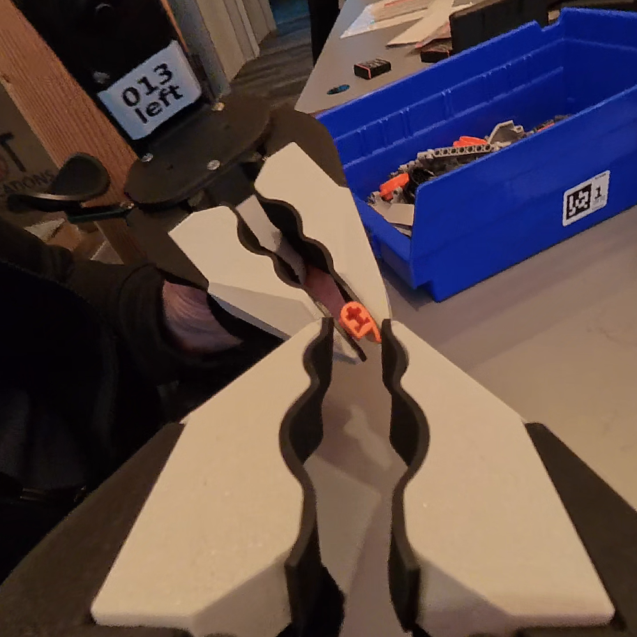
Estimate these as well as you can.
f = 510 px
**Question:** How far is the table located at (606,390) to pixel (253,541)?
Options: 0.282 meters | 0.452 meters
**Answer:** 0.282 meters

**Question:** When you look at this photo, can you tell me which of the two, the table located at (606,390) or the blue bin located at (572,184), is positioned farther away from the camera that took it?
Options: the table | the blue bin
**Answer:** the blue bin

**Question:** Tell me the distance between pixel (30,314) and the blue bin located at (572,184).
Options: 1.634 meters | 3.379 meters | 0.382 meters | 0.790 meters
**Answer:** 0.382 meters

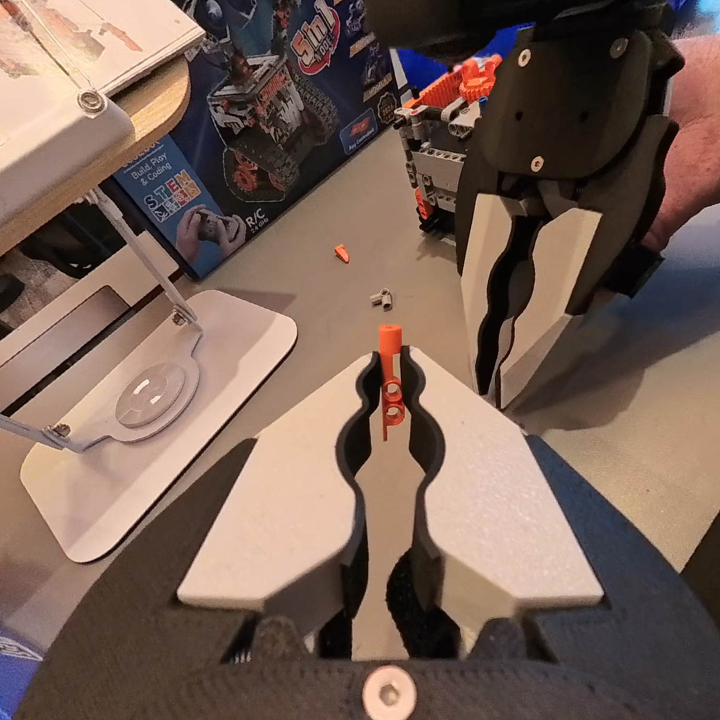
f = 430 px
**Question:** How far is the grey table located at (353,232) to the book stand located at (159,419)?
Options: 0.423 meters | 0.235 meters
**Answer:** 0.235 meters

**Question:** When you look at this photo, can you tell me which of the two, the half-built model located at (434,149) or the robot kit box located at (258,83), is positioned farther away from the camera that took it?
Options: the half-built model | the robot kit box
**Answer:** the robot kit box

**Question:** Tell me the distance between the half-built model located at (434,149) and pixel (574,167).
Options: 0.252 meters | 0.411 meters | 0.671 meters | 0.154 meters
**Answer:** 0.154 meters

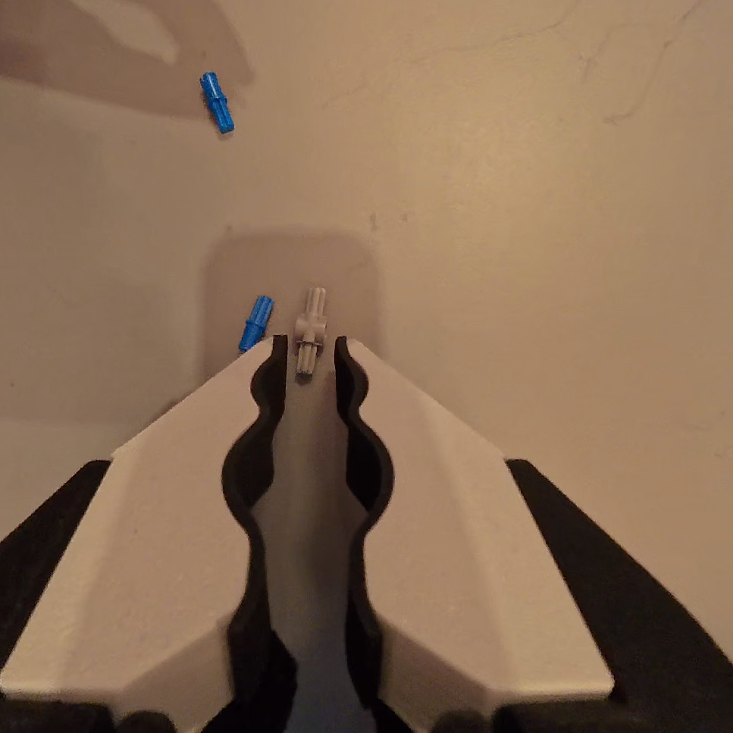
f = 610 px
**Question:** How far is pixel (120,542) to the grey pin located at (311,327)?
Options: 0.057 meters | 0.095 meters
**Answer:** 0.095 meters

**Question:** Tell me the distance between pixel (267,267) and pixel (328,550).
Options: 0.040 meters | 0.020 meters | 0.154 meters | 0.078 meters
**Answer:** 0.078 meters

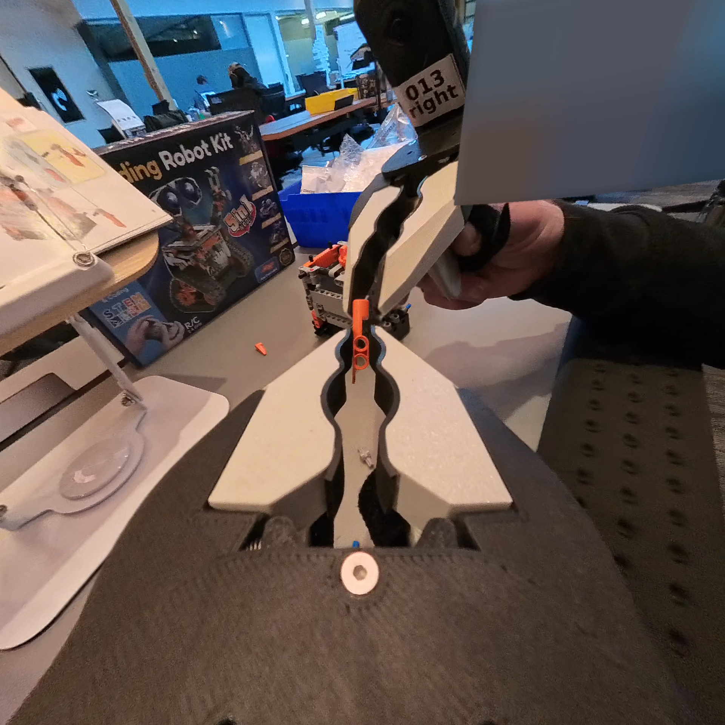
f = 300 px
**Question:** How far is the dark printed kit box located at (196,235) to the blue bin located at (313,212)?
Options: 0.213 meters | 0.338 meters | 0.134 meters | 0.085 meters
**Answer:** 0.213 meters

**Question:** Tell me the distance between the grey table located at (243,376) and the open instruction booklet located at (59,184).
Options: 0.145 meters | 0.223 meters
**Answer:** 0.223 meters

